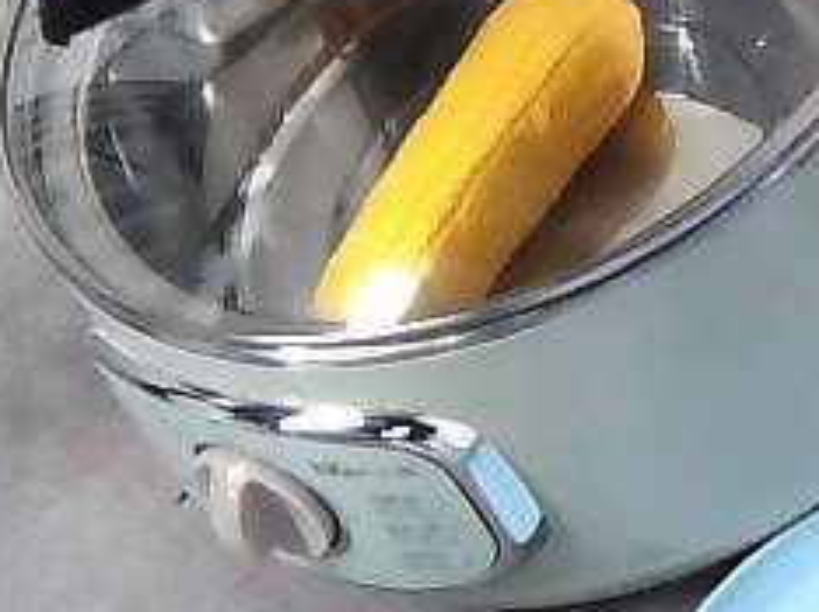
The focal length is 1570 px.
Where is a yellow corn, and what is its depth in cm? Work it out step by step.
Position in the image: (495, 145)
Opposite edges: (425, 115), (548, 213)
Size in pixels = √((548 − 425)² + (213 − 115)²) = 157 px
Real size ≈ 4.3 cm
Distance from the camera = focal length × real size ÷ size in pixels = 1570 × 4.3 ÷ 157 = 43.0 cm
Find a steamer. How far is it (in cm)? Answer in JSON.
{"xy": [631, 393], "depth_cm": 33.3}
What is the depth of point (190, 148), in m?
0.444
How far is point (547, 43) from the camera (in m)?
0.413
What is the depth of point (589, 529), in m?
0.368
